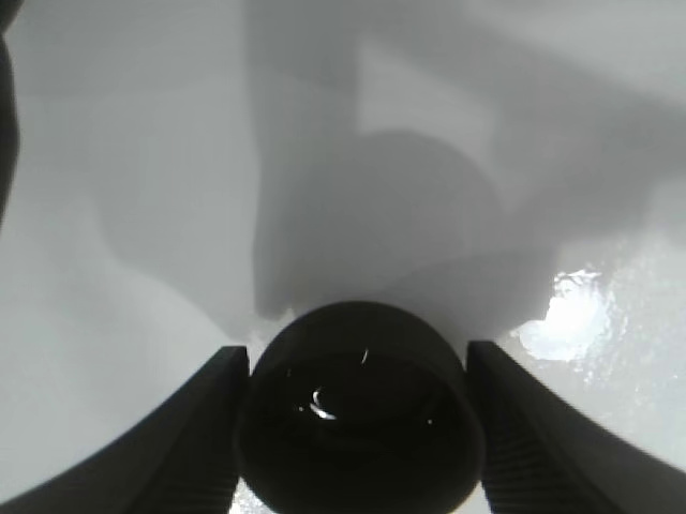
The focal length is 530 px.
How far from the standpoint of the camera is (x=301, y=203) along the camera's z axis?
0.140 m

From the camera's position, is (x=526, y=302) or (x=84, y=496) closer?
(x=84, y=496)

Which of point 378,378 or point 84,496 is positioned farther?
point 378,378

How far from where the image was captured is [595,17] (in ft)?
0.374

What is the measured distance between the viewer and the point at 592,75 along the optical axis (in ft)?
0.387

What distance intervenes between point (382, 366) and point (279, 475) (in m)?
0.034

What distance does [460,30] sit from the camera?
119 millimetres

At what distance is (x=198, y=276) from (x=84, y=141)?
0.047 m

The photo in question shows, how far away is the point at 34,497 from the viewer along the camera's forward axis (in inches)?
2.58

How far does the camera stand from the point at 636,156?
12.3cm

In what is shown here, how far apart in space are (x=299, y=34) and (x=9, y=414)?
0.160 meters

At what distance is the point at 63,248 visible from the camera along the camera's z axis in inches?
6.15

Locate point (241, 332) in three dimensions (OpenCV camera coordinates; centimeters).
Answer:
(-3.0, 2.7, 15.7)

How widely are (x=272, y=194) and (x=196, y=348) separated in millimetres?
56

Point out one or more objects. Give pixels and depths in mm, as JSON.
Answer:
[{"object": "small black teacup", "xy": [359, 422], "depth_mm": 133}]

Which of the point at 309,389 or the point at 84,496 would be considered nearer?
the point at 84,496

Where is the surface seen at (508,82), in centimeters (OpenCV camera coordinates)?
(3.7, -3.5, 12.1)

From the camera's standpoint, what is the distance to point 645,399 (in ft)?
0.470
